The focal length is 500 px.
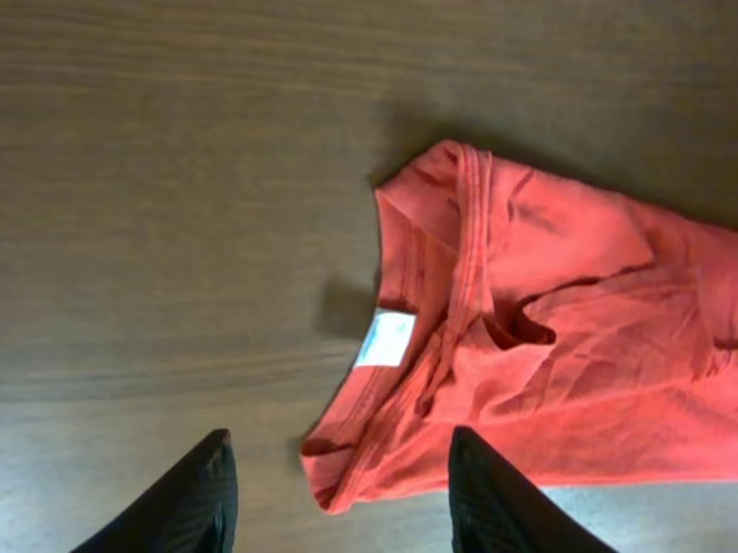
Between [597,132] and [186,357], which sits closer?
[186,357]

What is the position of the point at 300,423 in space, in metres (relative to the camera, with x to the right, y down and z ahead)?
(-0.043, 0.091, 0.307)

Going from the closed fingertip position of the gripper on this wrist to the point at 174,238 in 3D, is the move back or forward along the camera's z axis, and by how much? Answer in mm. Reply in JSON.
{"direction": "forward", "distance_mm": 162}

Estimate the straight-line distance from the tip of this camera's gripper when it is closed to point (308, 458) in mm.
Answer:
226

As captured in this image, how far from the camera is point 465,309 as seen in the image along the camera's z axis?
0.893 ft

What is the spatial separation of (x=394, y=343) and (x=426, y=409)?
48 millimetres

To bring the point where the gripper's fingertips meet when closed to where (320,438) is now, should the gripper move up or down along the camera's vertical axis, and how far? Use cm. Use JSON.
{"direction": "down", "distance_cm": 6.8}

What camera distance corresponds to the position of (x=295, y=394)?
0.987 ft

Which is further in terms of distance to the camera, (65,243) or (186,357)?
(186,357)

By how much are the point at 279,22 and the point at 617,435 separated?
34.4 centimetres

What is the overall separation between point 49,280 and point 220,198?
96mm

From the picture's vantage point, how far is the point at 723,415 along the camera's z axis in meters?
0.385

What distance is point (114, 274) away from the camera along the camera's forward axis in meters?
0.254

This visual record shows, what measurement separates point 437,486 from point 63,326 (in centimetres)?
24.5

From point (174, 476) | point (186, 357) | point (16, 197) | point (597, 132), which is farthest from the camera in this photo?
point (597, 132)

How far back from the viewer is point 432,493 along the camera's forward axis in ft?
1.148

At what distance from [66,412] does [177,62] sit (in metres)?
0.197

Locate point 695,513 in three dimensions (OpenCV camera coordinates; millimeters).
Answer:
(274, 200, 427)

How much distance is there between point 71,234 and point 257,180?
0.319ft

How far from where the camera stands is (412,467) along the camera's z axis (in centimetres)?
31.7

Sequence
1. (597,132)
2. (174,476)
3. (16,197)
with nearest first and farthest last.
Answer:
(174,476)
(16,197)
(597,132)

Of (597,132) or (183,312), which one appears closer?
(183,312)

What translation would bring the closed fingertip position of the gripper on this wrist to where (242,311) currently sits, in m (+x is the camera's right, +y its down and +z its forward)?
(-0.066, -0.014, 0.183)

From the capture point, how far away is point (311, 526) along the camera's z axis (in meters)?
0.332

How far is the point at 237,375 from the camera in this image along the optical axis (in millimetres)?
287

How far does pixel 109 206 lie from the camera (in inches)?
9.63

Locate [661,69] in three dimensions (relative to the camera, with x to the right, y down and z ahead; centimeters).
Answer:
(17.3, -12.3, 30.2)
